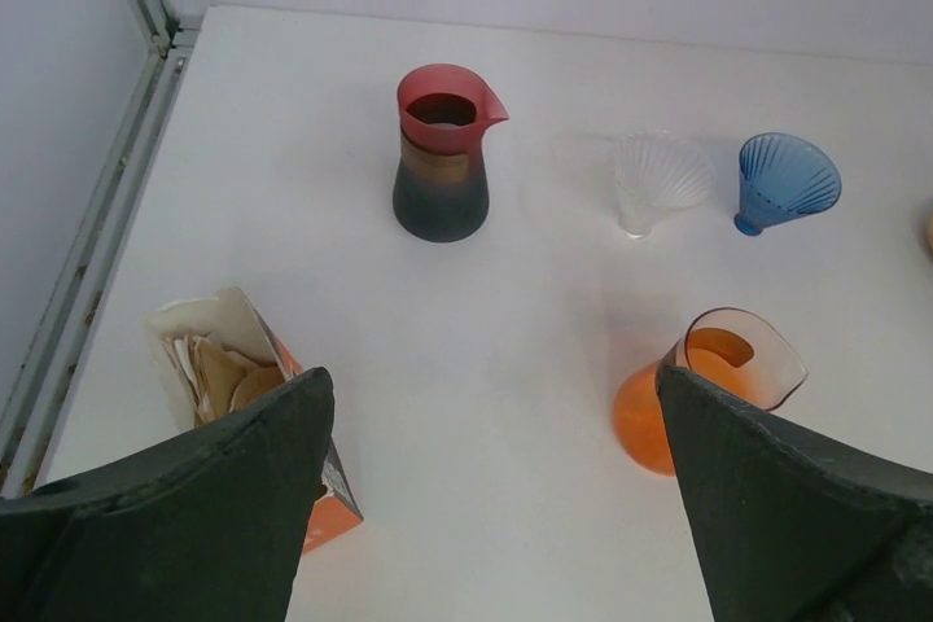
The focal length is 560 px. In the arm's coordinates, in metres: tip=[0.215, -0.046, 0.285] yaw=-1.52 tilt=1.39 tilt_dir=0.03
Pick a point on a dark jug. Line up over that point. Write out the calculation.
Dark jug: at (452, 109)
Spot straight below the gripper: (455, 532)
Gap right in the picture ≈ -0.018 m
Gap up in the picture ≈ 0.306 m
Picture right, in the arm's axes = (cos(yaw), sin(yaw)) = (cos(-1.52), sin(-1.52)) = (0.051, -0.999)
Picture up, in the arm's axes = (-sin(yaw), cos(yaw)) = (0.999, 0.051)
Move = gap right × picture right + gap up × picture up = -0.018 × (0.051, -0.999) + 0.306 × (0.999, 0.051) = (0.305, 0.034) m
New position = tip + move = (0.215, -0.046) + (0.305, 0.034) = (0.520, -0.012) m
Distance to move = √(0.305² + 0.034²) = 0.307 m
Lined up already (within 0.02 m)? 0.307 ≥ 0.02, so no
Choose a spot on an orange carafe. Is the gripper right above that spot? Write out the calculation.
Orange carafe: at (731, 349)
Spot straight below the gripper: (455, 532)
Gap right in the picture ≈ 0.181 m
Gap up in the picture ≈ 0.107 m
Picture right, in the arm's axes = (cos(yaw), sin(yaw)) = (cos(-1.52), sin(-1.52)) = (0.051, -0.999)
Picture up, in the arm's axes = (-sin(yaw), cos(yaw)) = (0.999, 0.051)
Move = gap right × picture right + gap up × picture up = 0.181 × (0.051, -0.999) + 0.107 × (0.999, 0.051) = (0.116, -0.175) m
New position = tip + move = (0.215, -0.046) + (0.116, -0.175) = (0.331, -0.221) m
Distance to move = √(0.116² + (-0.175)²) = 0.210 m
Lined up (within 0.02 m)? 0.210 ≥ 0.02, so no
